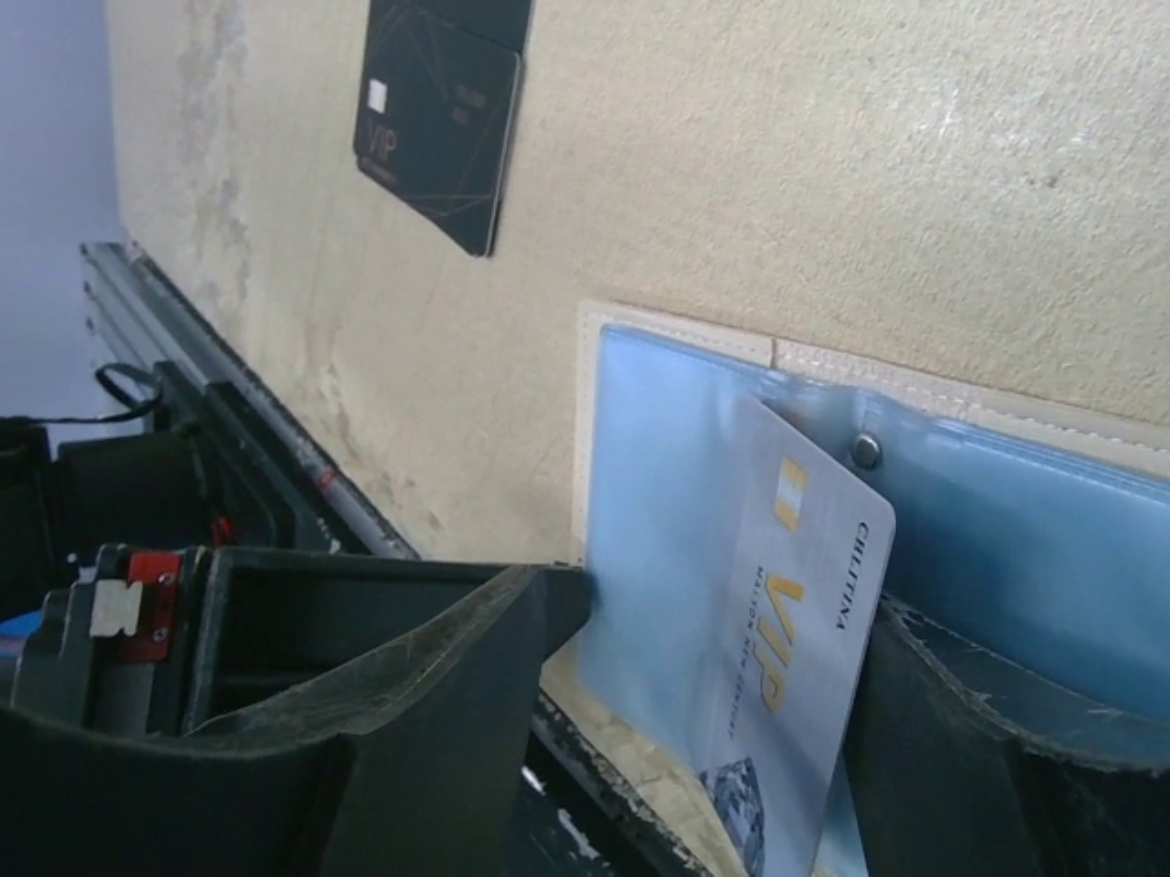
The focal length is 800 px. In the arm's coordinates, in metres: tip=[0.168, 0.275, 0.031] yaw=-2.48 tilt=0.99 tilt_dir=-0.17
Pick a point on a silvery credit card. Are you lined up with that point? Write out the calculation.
Silvery credit card: at (781, 658)
Going straight down, the gripper lands at: (725, 576)
Offset right in the picture ≈ 0.021 m
Offset up in the picture ≈ -0.009 m
Picture right, in the arm's axes = (cos(yaw), sin(yaw)) = (cos(-2.48), sin(-2.48)) = (-0.789, -0.614)
Picture up, in the arm's axes = (-sin(yaw), cos(yaw)) = (0.614, -0.789)
Move = offset right * picture right + offset up * picture up = 0.021 * (-0.789, -0.614) + (-0.009) * (0.614, -0.789) = (-0.022, -0.006) m
Goal = tip + move = (0.168, 0.275) + (-0.022, -0.006) = (0.146, 0.269) m
Length of the move = sqrt((-0.022)^2 + (-0.006)^2) = 0.023 m
Lined up (within 0.02 m)? 0.023 >= 0.02, so no
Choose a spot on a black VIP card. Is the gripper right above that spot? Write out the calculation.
Black VIP card: at (441, 73)
Going straight down, the gripper lands at: (725, 576)
Offset right in the picture ≈ -0.115 m
Offset up in the picture ≈ 0.120 m
Picture right, in the arm's axes = (cos(yaw), sin(yaw)) = (cos(-2.48), sin(-2.48)) = (-0.789, -0.614)
Picture up, in the arm's axes = (-sin(yaw), cos(yaw)) = (0.614, -0.789)
Move = offset right * picture right + offset up * picture up = -0.115 * (-0.789, -0.614) + 0.120 * (0.614, -0.789) = (0.164, -0.024) m
Goal = tip + move = (0.168, 0.275) + (0.164, -0.024) = (0.332, 0.251) m
Length of the move = sqrt(0.164^2 + (-0.024)^2) = 0.166 m
Lined up (within 0.02 m)? 0.166 >= 0.02, so no
